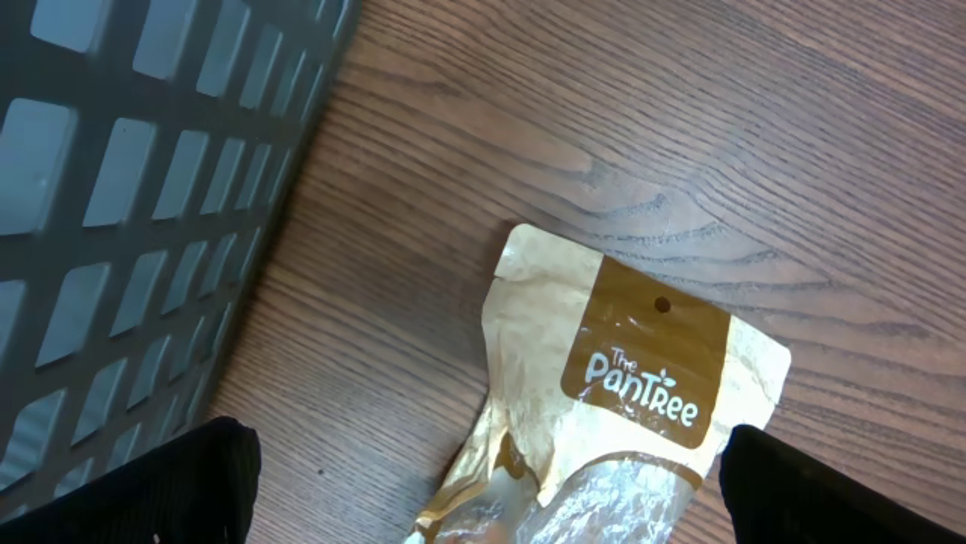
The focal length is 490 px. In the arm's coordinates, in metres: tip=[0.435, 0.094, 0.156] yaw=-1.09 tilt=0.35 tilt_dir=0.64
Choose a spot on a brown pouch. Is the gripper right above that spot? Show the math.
Brown pouch: pixel (631, 370)
Where the gripper would land: (498, 316)
Offset right in the image ~ 0.057 m
Offset up in the image ~ -0.020 m
Image right, in the arm's axes = (cos(yaw), sin(yaw)) = (cos(-1.09), sin(-1.09)) = (0.462, -0.887)
Image up, in the arm's axes = (-sin(yaw), cos(yaw)) = (0.887, 0.462)
Move = offset right * image right + offset up * image up = 0.057 * (0.462, -0.887) + (-0.020) * (0.887, 0.462) = (0.009, -0.060) m
Target = tip + move = (0.435, 0.094) + (0.009, -0.060) = (0.444, 0.034) m
Distance to move = sqrt(0.009**2 + (-0.060)**2) = 0.061 m
Lined up (within 0.02 m)? 0.061 >= 0.02, so no
